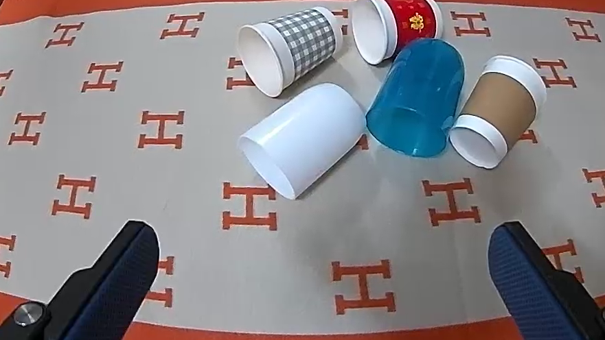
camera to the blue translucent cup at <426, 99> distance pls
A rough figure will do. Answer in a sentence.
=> The camera is 34 centimetres from the blue translucent cup at <426, 99>.
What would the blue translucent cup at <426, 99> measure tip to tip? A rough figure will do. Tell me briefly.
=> Maybe 11 centimetres.
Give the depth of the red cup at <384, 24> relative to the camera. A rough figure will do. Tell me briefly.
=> Maybe 39 centimetres.
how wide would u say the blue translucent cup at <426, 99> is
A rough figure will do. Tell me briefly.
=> About 7 centimetres across.
